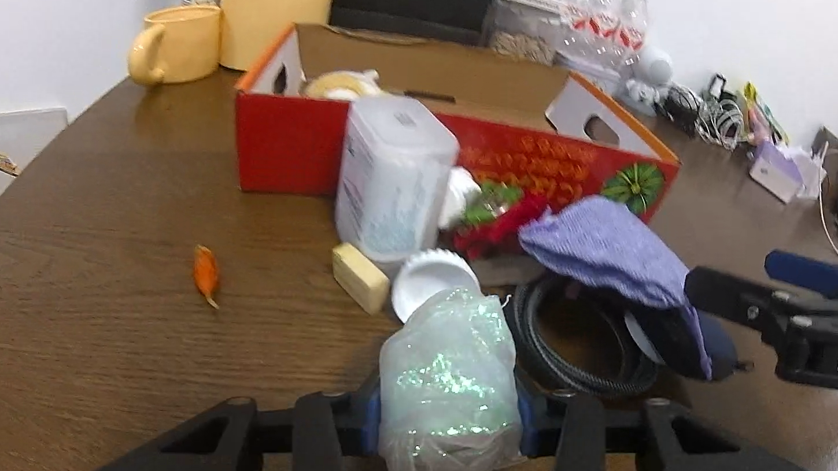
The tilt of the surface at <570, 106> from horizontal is 79°.
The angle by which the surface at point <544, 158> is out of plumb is 3°.
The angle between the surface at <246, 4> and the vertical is 4°.
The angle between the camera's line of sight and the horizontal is 37°.
